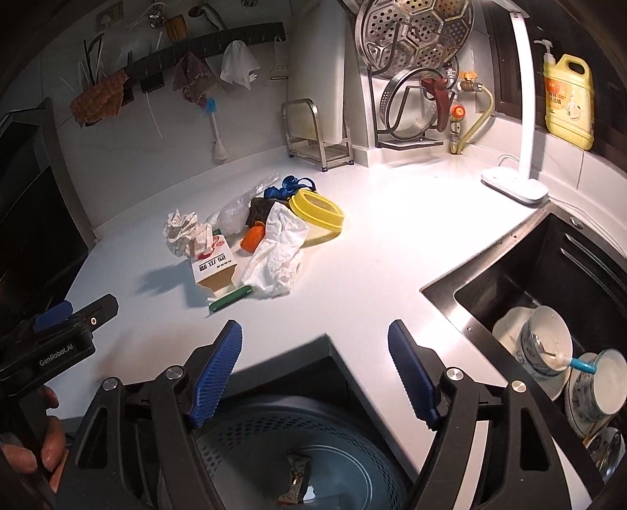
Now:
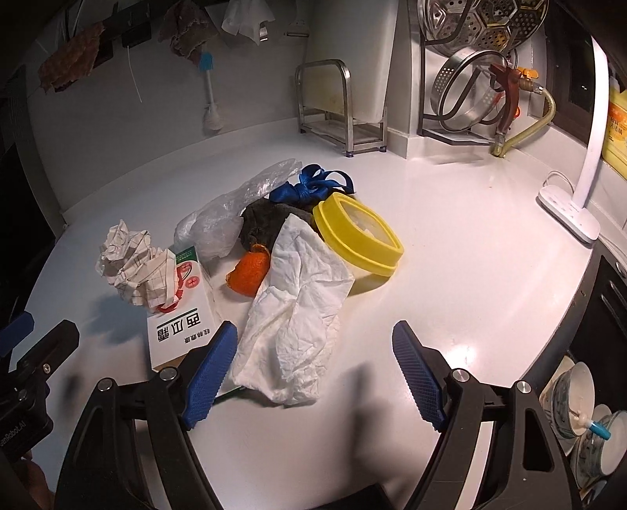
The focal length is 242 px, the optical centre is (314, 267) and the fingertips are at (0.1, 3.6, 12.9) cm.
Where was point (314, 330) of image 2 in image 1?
[286, 251]
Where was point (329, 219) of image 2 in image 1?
[296, 202]
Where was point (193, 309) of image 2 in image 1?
[221, 253]
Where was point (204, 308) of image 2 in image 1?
[228, 252]
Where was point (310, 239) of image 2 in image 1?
[285, 213]
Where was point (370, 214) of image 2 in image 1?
[323, 199]
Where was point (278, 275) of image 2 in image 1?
[269, 233]
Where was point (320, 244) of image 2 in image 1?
[291, 214]
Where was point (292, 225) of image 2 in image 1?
[276, 207]
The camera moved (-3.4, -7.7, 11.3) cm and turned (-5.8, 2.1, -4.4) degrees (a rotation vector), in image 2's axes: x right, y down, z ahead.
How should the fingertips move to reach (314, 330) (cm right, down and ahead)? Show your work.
In image 1: (286, 251)
Lens distortion: small
Without the rotation = (286, 251) rotated by (5.8, -2.1, 4.4) degrees = (279, 224)
Disparity in y = 224 - 330 = -106 px
Pixels from centre = 224 - 267 = -43 px
Depth = (focal length * move down - pixels from centre * move ahead) / disparity = (242 * (-7.7) - (-43) * 11.3) / (-106) = (-1863.4 - (-485.9)) / (-106) = -1377.5 / (-106) = 13.0 cm
Right of the camera = (x - centre x) * depth / focal length = (314 - 314) * 13.0 / 242 = 0.0 cm
Down from the camera = (y - centre y) * depth / focal length = (330 - 267) * 13.0 / 242 = 3.4 cm
From the fingertips = (right, down, depth) - fingertips = (0.0, 3.4, 13.0) - (0.1, 3.6, 12.9) = (-0.1, -0.2, 0.1) cm
Between the fingers? yes
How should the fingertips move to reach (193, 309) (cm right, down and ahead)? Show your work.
In image 1: (221, 253)
Lens distortion: too large to triangulate
Depth by eye ~ 14.0 cm
Right of the camera ~ -7.8 cm
Down from the camera ~ 2.7 cm
From the fingertips = (right, down, depth) - fingertips = (-7.8, 2.7, 14.0) - (0.1, 3.6, 12.9) = (-7.9, -0.9, 1.1) cm
Between the fingers? no
